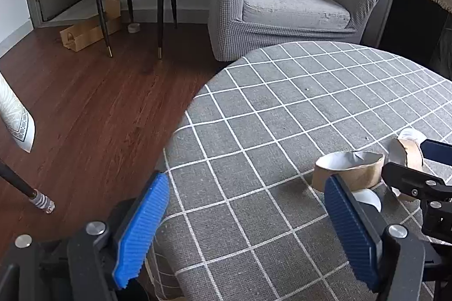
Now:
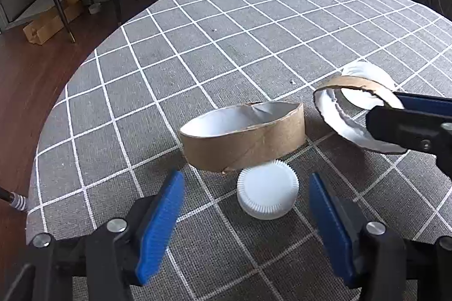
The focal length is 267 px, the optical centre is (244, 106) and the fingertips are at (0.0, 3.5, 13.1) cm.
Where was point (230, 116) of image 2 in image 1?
[340, 158]
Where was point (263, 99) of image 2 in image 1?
[351, 149]
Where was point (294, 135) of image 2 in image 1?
[379, 174]
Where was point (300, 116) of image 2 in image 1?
[382, 162]
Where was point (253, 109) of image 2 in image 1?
[353, 155]
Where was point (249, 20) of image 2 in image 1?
[330, 84]
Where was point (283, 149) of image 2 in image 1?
[372, 182]
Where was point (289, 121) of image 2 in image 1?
[378, 165]
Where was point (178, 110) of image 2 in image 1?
[294, 149]
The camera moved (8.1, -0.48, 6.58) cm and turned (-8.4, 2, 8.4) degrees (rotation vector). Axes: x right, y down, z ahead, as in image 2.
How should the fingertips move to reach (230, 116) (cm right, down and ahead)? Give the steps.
In image 1: (340, 158)
Lens distortion: small
Corrected for the turn = (340, 158) rotated by (8.4, -2, -8.4) degrees = (332, 105)
Shift in x = 332 - 230 = 102 px
Pixels from centre = 332 - 244 = 88 px
Depth = (focal length * move right - pixels from centre * move ahead) / shift = (267 * 8.1 - 88 * 6.58) / 102 = (2162.7 - 579.04) / 102 = 1583.66 / 102 = 15.5 cm
Right of the camera = (x - centre x) * depth / focal length = (230 - 244) * 15.5 / 267 = -0.8 cm
Down from the camera = (y - centre y) * depth / focal length = (116 - 106) * 15.5 / 267 = 0.6 cm
Offset = (right, down, depth) - fingertips = (-0.8, 0.6, 15.5) - (0.0, 3.5, 13.1) = (-0.8, -2.9, 2.4) cm
Would the fingertips close on that exact spot? no
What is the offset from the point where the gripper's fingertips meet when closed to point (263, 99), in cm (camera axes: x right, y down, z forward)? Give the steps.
In image 1: (351, 149)
Lens distortion: too large to triangulate
Depth by eye: about 17.5 cm
Right of the camera = (x - centre x) * depth / focal length = (263 - 244) * 17.5 / 267 = 1.2 cm
Down from the camera = (y - centre y) * depth / focal length = (99 - 106) * 17.5 / 267 = -0.5 cm
Offset = (right, down, depth) - fingertips = (1.2, -0.5, 17.5) - (0.0, 3.5, 13.1) = (1.2, -4.0, 4.4) cm
Would the fingertips close on that exact spot? no
